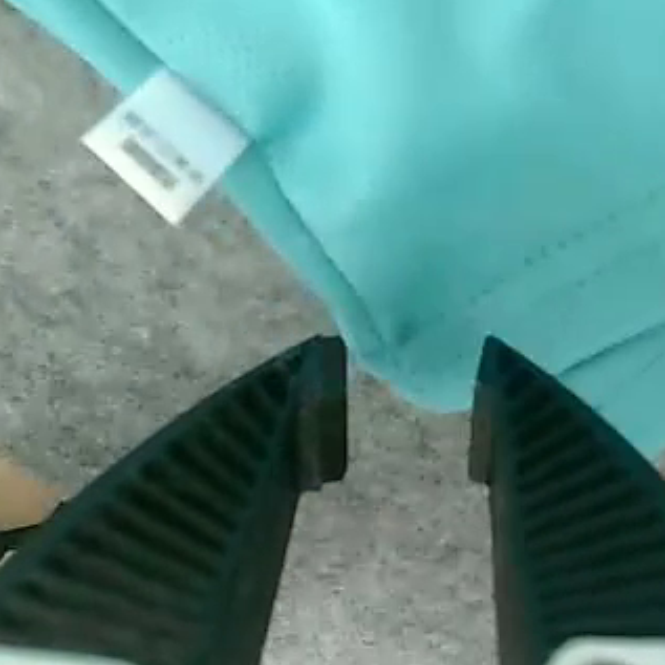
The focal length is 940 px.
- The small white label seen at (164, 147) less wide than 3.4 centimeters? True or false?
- true
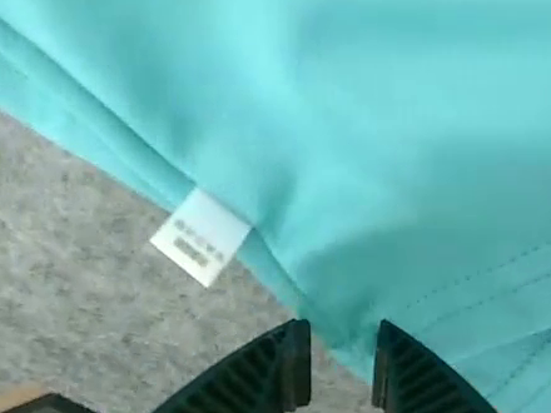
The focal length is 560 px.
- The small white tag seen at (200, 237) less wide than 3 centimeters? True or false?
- true
